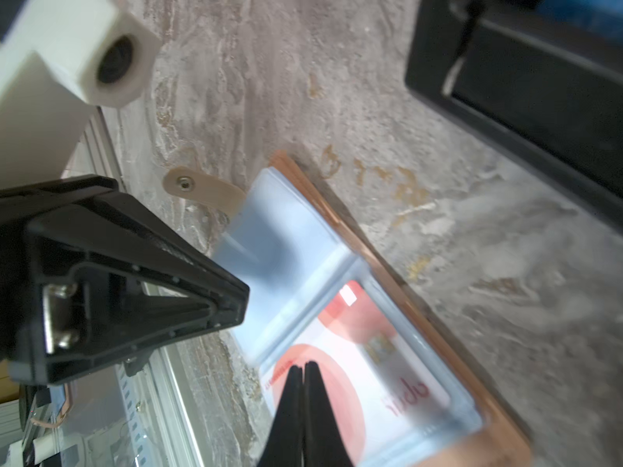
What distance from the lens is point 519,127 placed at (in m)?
0.065

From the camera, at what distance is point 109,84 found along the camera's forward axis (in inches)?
3.38

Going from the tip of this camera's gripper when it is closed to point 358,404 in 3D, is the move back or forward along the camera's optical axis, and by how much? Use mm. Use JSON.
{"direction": "forward", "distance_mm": 21}

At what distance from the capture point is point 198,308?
114mm

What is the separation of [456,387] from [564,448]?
1.20 inches

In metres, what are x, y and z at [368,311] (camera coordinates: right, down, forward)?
(0.025, 0.033, 0.120)

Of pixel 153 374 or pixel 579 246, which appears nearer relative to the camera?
pixel 579 246

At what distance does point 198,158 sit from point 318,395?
0.646 feet

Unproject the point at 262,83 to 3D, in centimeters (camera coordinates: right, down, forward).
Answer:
(-3.2, -9.1, 16.9)

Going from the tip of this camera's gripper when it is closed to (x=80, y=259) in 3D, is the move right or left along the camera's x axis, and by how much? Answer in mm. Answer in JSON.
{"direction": "left", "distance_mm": 75}

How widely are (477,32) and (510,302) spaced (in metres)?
0.080

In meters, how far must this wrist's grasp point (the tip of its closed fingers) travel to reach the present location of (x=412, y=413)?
0.047

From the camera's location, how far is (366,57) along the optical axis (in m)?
0.125

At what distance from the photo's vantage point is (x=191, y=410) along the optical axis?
0.219m

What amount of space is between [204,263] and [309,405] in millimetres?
68

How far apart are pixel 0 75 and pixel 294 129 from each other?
4.51 inches

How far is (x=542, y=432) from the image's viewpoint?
0.089 metres

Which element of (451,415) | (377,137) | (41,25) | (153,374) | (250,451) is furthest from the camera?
(153,374)

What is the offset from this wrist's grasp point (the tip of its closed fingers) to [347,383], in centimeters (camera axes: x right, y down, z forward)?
(1.9, 1.5, 2.5)

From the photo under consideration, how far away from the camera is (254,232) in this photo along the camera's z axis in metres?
0.161

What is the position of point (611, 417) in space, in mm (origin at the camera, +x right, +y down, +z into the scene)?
(87, 50, 80)

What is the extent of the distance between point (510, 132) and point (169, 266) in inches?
4.55

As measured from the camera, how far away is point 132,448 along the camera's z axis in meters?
0.293

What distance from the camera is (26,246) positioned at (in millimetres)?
77

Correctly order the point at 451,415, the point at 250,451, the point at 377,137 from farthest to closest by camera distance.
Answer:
the point at 250,451 → the point at 377,137 → the point at 451,415

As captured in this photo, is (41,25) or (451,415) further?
(451,415)

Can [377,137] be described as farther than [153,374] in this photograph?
No
